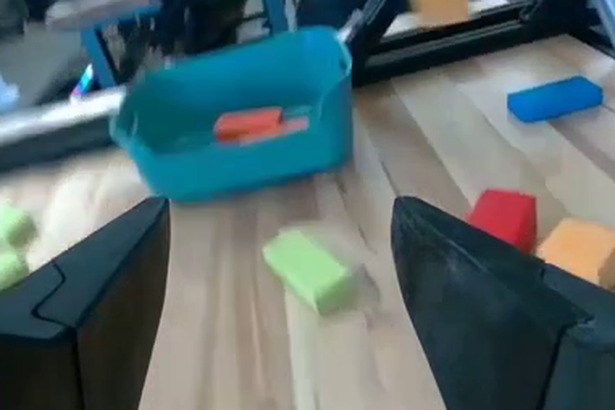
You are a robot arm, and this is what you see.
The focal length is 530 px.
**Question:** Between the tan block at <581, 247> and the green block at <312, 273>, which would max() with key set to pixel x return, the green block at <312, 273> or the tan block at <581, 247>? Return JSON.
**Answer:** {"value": "the tan block"}

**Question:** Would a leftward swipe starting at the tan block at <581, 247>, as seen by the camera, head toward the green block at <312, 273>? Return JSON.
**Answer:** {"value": "yes"}

